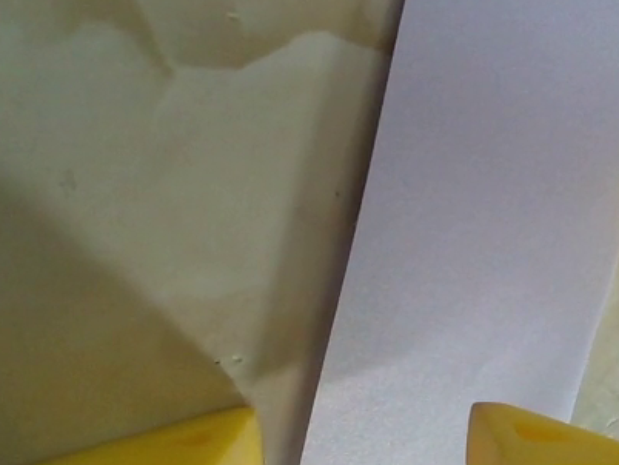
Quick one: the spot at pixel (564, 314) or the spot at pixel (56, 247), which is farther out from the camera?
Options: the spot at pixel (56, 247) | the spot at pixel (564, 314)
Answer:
the spot at pixel (564, 314)
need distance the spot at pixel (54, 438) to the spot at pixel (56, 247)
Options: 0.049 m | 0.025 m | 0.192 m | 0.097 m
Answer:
0.025 m
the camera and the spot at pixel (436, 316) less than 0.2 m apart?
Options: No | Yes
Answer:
Yes
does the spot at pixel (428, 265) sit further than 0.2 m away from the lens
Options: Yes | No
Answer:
No
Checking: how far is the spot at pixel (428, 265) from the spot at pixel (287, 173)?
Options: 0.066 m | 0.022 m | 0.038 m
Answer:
0.038 m
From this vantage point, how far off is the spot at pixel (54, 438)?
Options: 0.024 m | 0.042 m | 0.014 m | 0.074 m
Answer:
0.074 m
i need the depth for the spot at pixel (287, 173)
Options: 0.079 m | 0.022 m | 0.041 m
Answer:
0.079 m
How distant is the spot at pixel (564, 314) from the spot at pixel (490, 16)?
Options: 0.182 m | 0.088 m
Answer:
0.088 m
